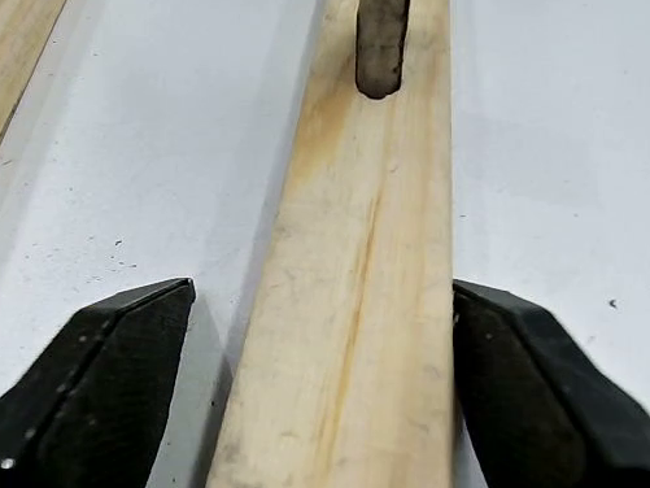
What's the distance to the spot at pixel (86, 290) from the camera position (cm)? Round it. The camera is 10 cm from the spot at pixel (86, 290).
nearer the camera? the spot at pixel (402, 448) or the spot at pixel (367, 196) The spot at pixel (402, 448) sits closer.
Now determine: the spot at pixel (166, 380) or the spot at pixel (435, 16), which is farther from the camera? My answer is the spot at pixel (435, 16).
the camera and the spot at pixel (326, 406) more than 9 cm apart? (yes/no) No
What is the depth value of the spot at pixel (284, 454) (cm)? Round it. That's 6 cm.
How much distance lies between the spot at pixel (166, 380) and the spot at pixel (402, 448), point to point (cm)? Round it. Approximately 5 cm.
